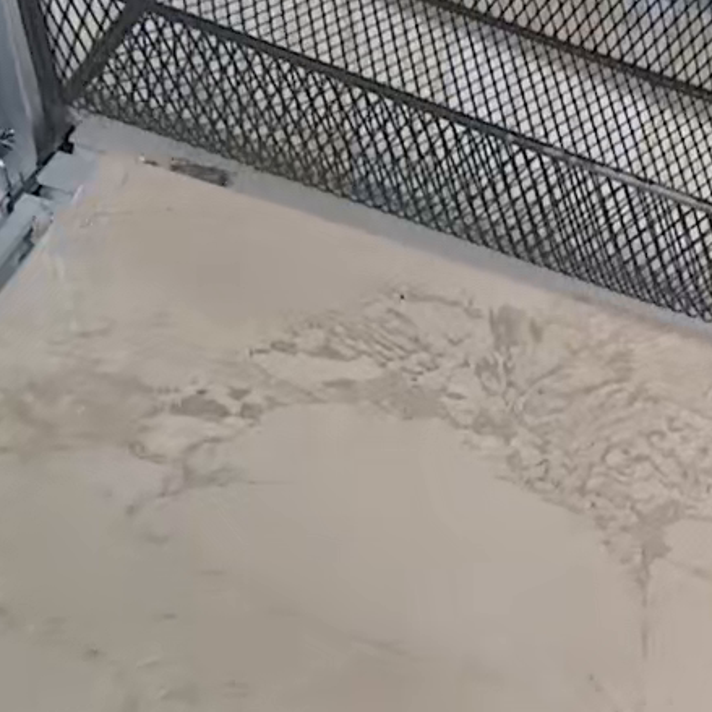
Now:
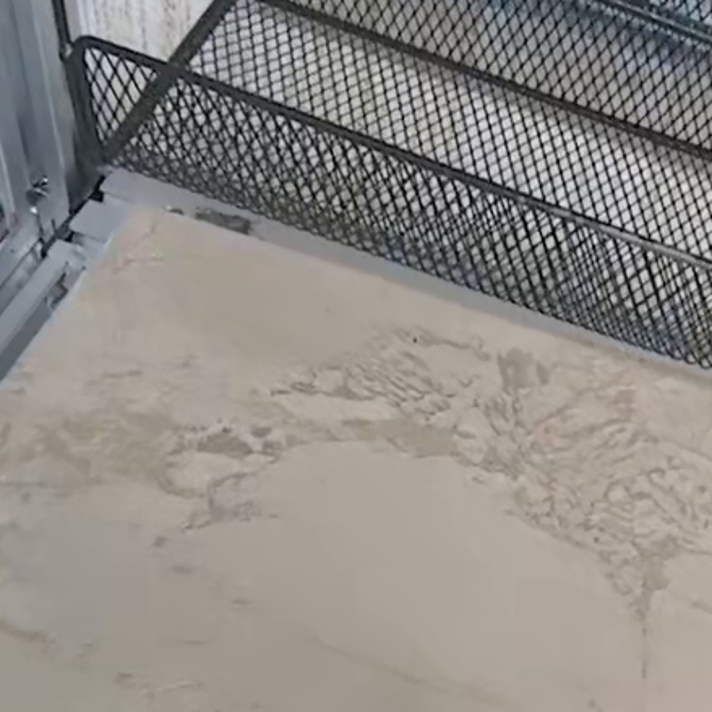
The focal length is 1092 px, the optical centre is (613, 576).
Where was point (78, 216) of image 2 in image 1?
[46, 169]
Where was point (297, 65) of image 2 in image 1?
[272, 1]
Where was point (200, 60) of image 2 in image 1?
out of view
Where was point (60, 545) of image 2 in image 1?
[25, 514]
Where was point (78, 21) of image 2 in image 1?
out of view
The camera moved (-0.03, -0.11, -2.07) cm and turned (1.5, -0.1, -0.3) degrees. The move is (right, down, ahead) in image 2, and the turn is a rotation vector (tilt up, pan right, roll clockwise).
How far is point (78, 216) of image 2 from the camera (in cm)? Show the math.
Match in image 1: (46, 169)
Lens distortion: small, but non-square pixels can throw off triangulation
Estimated depth ≈ 48.2 cm
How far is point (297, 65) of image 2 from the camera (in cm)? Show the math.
Match in image 1: (272, 1)
Lens distortion: small, but non-square pixels can throw off triangulation
Estimated depth ≈ 42.9 cm
